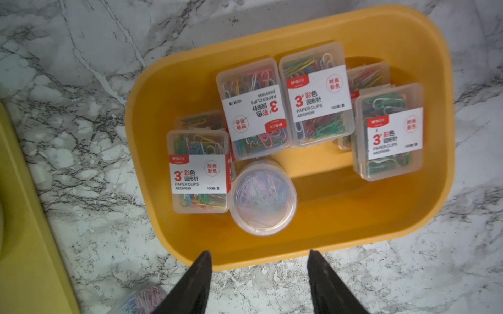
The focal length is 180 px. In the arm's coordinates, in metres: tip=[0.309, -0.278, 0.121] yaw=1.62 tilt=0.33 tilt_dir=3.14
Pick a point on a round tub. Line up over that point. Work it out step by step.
Round tub: pixel (262, 197)
Where the gripper would land: (255, 213)
Gap right in the image ≈ 0.006 m
Gap up in the image ≈ 0.014 m
Image right, in the arm's axes = (cos(yaw), sin(yaw)) = (cos(1.62), sin(1.62)) = (-0.049, 0.999)
Image up, in the arm's axes = (-sin(yaw), cos(yaw)) = (-0.999, -0.049)
Move = gap right × image right + gap up × image up = 0.006 × (-0.049, 0.999) + 0.014 × (-0.999, -0.049) = (-0.014, 0.005) m
Target = tip + move = (0.309, -0.278) + (-0.014, 0.005) = (0.295, -0.273) m
Distance to move = √((-0.014)² + 0.005²) = 0.015 m
Already lined up (within 0.02 m)? 0.015 < 0.02, so yes
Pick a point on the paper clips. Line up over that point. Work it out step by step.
Paper clips: pixel (316, 91)
Where the gripper would land: (255, 213)
Gap right in the image ≈ 0.047 m
Gap up in the image ≈ 0.093 m
Image right, in the arm's axes = (cos(yaw), sin(yaw)) = (cos(1.62), sin(1.62)) = (-0.049, 0.999)
Image up, in the arm's axes = (-sin(yaw), cos(yaw)) = (-0.999, -0.049)
Move = gap right × image right + gap up × image up = 0.047 × (-0.049, 0.999) + 0.093 × (-0.999, -0.049) = (-0.095, 0.042) m
Target = tip + move = (0.309, -0.278) + (-0.095, 0.042) = (0.214, -0.236) m
Distance to move = √((-0.095)² + 0.042²) = 0.104 m
Already lined up (within 0.02 m)? 0.104 ≥ 0.02, so no
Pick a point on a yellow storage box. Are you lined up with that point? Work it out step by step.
Yellow storage box: pixel (425, 189)
Where the gripper would land: (255, 213)
Gap right in the image ≈ 0.140 m
Gap up in the image ≈ 0.020 m
Image right, in the arm's axes = (cos(yaw), sin(yaw)) = (cos(1.62), sin(1.62)) = (-0.049, 0.999)
Image up, in the arm's axes = (-sin(yaw), cos(yaw)) = (-0.999, -0.049)
Move = gap right × image right + gap up × image up = 0.140 × (-0.049, 0.999) + 0.020 × (-0.999, -0.049) = (-0.027, 0.139) m
Target = tip + move = (0.309, -0.278) + (-0.027, 0.139) = (0.282, -0.139) m
Distance to move = √((-0.027)² + 0.139²) = 0.142 m
Lined up (within 0.02 m)? 0.142 ≥ 0.02, so no
